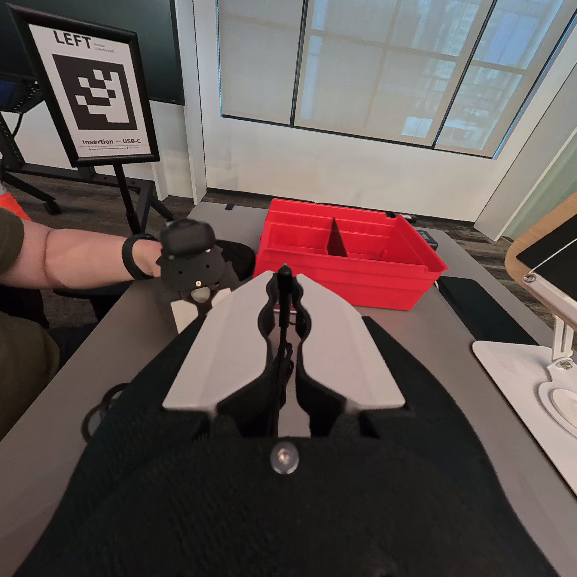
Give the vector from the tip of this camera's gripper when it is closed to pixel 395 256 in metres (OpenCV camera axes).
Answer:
(0.228, -0.061, 0.367)

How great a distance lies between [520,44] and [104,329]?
3.696m

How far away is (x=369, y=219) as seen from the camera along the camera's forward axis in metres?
0.529

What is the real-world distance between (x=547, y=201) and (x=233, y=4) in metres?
3.577

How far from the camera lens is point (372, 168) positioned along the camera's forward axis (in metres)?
2.689

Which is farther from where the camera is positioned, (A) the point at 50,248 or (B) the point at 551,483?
(A) the point at 50,248

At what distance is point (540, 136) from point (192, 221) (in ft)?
12.127

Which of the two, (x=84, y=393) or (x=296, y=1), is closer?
(x=84, y=393)

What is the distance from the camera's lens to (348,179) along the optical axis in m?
2.757

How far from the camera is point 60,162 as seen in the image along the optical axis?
241.1cm

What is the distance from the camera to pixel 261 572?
0.121ft

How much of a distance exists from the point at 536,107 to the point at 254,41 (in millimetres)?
2763

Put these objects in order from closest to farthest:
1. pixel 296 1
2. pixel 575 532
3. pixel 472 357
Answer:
1. pixel 575 532
2. pixel 472 357
3. pixel 296 1

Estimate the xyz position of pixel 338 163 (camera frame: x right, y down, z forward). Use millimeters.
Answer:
(550, -1369, 2660)

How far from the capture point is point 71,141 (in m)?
0.659

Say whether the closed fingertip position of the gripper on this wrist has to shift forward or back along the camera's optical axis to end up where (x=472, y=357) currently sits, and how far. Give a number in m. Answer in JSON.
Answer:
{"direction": "forward", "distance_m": 0.226}

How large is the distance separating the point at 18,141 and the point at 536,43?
4.802 m

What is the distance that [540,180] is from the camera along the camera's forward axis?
2.389 metres

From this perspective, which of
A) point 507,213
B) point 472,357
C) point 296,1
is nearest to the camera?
point 472,357

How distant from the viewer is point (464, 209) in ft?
9.798

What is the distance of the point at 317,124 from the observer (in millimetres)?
2493

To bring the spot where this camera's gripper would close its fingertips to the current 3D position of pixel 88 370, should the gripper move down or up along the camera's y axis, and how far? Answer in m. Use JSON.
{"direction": "down", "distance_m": 0.101}

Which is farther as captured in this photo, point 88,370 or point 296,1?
point 296,1

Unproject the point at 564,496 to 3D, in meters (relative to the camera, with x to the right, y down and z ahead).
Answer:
(0.277, 0.208, 0.243)

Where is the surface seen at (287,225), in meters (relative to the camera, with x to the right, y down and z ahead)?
(-0.002, -0.138, 0.533)

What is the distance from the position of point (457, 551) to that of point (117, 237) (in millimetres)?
474

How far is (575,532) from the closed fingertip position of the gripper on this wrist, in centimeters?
35.8
